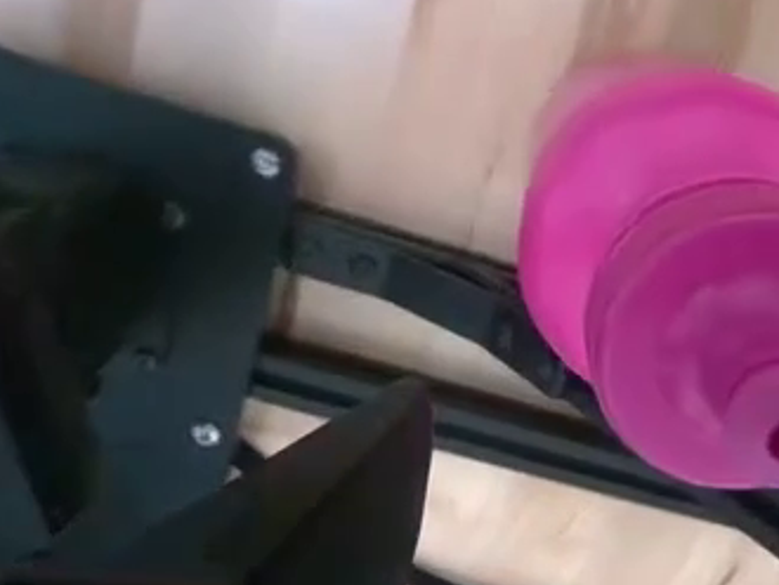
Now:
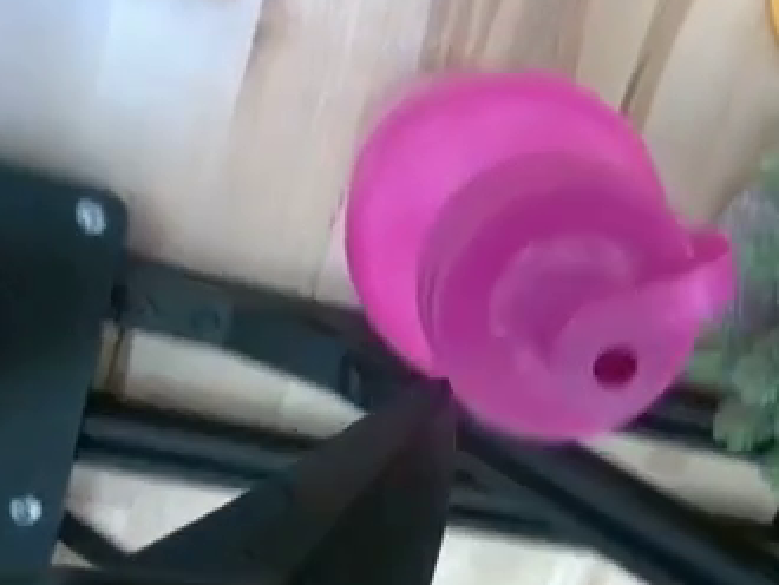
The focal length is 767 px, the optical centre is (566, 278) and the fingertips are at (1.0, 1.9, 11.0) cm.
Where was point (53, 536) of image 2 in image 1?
[227, 461]
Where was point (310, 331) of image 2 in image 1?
[463, 282]
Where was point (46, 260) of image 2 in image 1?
[225, 202]
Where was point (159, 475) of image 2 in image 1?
[319, 411]
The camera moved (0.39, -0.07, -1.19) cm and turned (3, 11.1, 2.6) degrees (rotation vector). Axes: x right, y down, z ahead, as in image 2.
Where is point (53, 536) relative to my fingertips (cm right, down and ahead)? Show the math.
In image 1: (227, 461)
Lens distortion: small, but the parallax is too slight for a reliable depth
Depth ≈ 25.8 cm
Right of the camera ≈ -17.5 cm
Down from the camera ≈ 8.8 cm
Offset = (right, down, depth) − fingertips = (-17.5, 8.8, 25.8) − (1.0, 1.9, 11.0) = (-18.5, 6.9, 14.8) cm
Between the fingers? no
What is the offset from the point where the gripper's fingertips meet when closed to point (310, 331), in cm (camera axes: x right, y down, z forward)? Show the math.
In image 1: (463, 282)
Lens distortion: small
Without the rotation = (463, 282) rotated by (-3, -11.1, -2.6) degrees = (307, 332)
Disparity in x = 307 − 310 = -3 px, too small to triangulate
Depth ≈ 26.2 cm
Right of the camera = (x − centre x) × depth / focal length = (310 − 566) × 26.2 / 767 = -8.7 cm
Down from the camera = (y − centre y) × depth / focal length = (331 − 278) × 26.2 / 767 = 1.8 cm
Offset = (right, down, depth) − fingertips = (-8.7, 1.8, 26.2) − (1.0, 1.9, 11.0) = (-9.7, -0.1, 15.2) cm
Between the fingers? no
